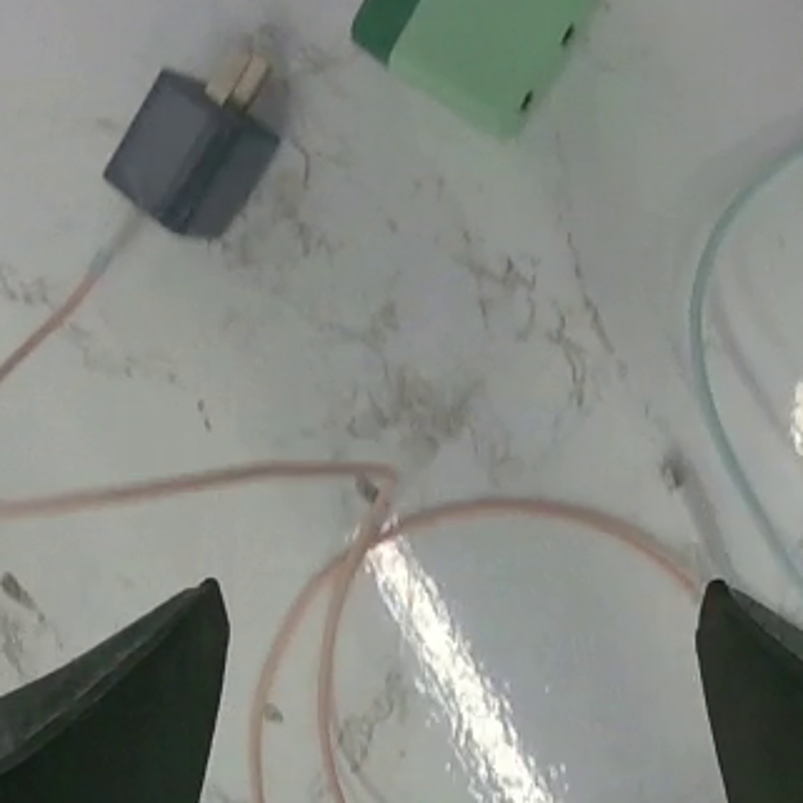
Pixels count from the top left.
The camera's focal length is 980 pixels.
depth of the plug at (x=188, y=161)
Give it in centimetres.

24.7

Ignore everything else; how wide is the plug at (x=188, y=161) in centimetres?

3.5

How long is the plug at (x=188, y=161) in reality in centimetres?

5.3

